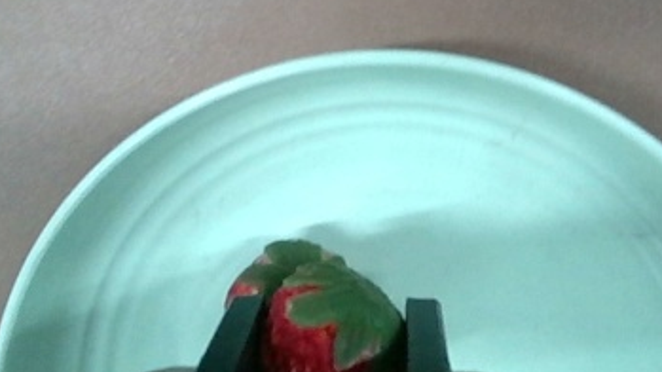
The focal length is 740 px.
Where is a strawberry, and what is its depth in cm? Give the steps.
Pixel: (332, 329)
Opposite edges: (260, 351), (394, 310)
Size in the image = √((394 - 260)² + (351 - 310)²) = 140 px
True size ≈ 2.7 cm
Distance from the camera = focal length · true size / size in the image = 740 · 2.7 / 140 = 14.3 cm
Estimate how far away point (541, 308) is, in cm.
18.8
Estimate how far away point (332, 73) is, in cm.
16.8
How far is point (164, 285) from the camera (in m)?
0.19
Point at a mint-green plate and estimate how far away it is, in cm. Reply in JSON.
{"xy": [590, 272], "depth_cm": 18.5}
